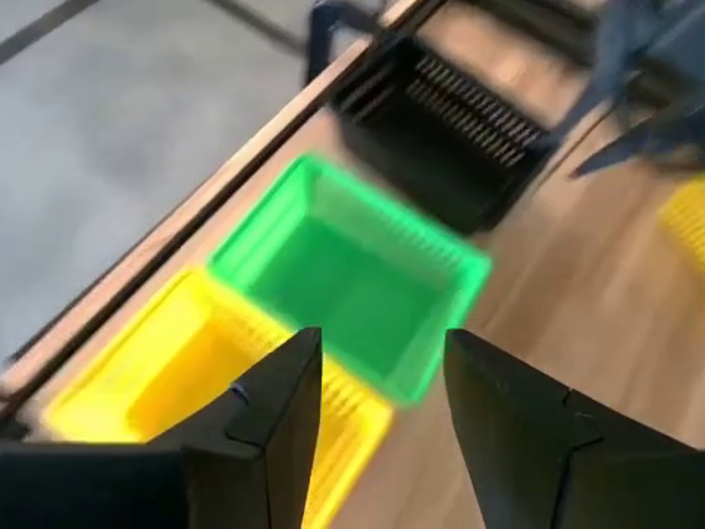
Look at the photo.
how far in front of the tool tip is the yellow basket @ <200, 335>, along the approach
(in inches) Looks like 7.7 inches.
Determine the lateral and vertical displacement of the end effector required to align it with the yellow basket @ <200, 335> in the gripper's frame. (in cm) Go 11.3 centimetres to the left and 9.9 centimetres down.
